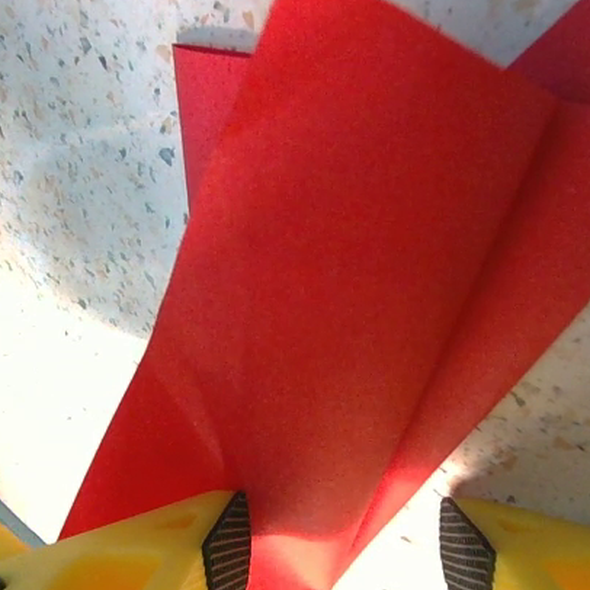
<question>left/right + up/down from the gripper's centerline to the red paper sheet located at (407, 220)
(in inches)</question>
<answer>0.3 inches right and 2.0 inches up.</answer>
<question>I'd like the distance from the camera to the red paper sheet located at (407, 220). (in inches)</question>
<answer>2.7 inches.</answer>
